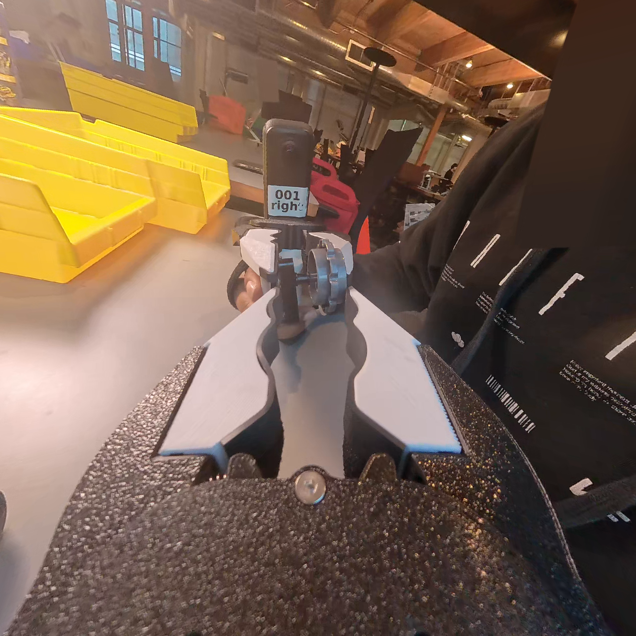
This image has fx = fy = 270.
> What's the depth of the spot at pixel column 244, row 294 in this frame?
Roughly 0.25 m from the viewpoint.
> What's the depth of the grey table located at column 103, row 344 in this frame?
Roughly 0.23 m from the viewpoint.
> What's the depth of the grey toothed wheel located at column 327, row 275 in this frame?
Roughly 0.13 m from the viewpoint.
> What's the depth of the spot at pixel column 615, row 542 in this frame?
Roughly 0.15 m from the viewpoint.
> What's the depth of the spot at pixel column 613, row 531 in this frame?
Roughly 0.15 m from the viewpoint.
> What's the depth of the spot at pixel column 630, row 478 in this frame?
Roughly 0.14 m from the viewpoint.
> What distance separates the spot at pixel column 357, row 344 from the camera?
Close to 0.10 m.
